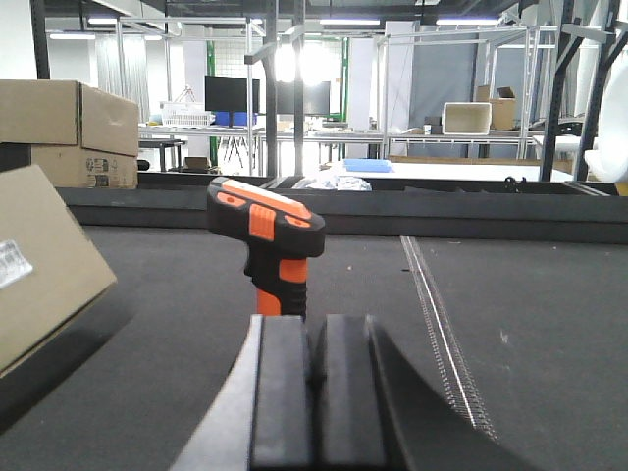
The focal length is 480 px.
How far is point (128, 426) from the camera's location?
1.270ft

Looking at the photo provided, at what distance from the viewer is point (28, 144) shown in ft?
3.355

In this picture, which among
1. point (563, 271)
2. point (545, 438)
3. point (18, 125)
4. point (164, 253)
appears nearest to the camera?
point (545, 438)

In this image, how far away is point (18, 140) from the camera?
101.6cm

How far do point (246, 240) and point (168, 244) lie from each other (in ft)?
1.738

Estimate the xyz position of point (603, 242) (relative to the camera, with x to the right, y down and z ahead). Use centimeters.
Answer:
(54.2, 4.2, 92.7)

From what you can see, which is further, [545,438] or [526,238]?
[526,238]

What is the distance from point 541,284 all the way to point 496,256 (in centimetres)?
12.8

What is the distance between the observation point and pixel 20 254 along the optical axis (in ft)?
1.444

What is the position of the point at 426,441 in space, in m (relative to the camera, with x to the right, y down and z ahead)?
(0.016, 0.033, 0.073)

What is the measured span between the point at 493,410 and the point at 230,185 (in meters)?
0.291

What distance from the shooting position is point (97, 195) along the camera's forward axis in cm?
100.4

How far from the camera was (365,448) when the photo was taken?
0.232 ft

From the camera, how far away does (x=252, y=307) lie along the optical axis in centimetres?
61.9

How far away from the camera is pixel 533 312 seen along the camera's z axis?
1.995ft

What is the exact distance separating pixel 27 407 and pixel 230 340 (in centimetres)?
19.2

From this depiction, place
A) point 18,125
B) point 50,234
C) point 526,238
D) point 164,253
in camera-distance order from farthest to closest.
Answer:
point 18,125 > point 526,238 > point 164,253 > point 50,234

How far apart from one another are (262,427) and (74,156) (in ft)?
3.537

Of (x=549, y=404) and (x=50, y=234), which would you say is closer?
(x=549, y=404)

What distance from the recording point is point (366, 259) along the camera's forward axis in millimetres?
808

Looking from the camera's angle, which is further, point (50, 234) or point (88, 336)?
point (88, 336)

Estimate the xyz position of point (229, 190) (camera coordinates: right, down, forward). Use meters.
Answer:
(-0.072, -0.025, 0.404)

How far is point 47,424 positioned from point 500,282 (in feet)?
1.915
